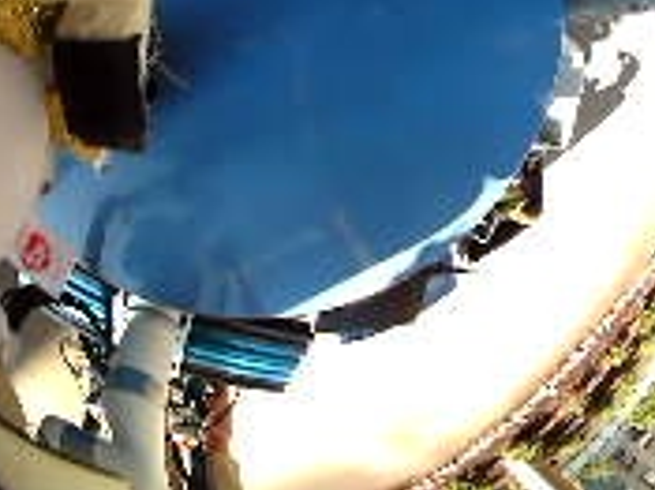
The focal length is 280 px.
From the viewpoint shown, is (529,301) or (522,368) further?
(522,368)

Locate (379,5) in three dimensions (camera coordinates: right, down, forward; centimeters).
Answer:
(5.4, -30.7, 27.5)

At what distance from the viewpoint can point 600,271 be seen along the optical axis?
2.48 metres

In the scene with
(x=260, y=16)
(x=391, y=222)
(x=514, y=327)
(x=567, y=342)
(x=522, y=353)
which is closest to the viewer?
(x=260, y=16)

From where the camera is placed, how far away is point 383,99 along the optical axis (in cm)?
34.3

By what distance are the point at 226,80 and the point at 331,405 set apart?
2.28 meters

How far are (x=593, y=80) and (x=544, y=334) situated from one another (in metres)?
2.73

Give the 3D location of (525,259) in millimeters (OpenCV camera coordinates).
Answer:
(1506, 200, 1880)

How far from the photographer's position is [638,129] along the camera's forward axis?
1.57 m

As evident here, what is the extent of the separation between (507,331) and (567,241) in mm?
988

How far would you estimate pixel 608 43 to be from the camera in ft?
3.40

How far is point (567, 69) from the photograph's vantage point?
56.4 centimetres

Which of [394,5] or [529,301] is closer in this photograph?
[394,5]

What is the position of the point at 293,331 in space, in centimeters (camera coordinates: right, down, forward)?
(-6.9, 17.0, 57.6)

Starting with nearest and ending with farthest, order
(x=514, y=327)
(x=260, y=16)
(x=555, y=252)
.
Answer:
(x=260, y=16) < (x=555, y=252) < (x=514, y=327)

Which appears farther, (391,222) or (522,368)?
(522,368)

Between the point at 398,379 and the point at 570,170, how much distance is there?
210.5 cm

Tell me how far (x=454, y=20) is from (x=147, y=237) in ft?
1.79

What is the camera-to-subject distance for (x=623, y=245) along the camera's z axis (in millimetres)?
2454

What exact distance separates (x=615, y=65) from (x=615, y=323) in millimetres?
4646

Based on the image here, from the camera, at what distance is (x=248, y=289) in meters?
0.45

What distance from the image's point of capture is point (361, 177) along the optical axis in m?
0.40

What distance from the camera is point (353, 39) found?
0.30m
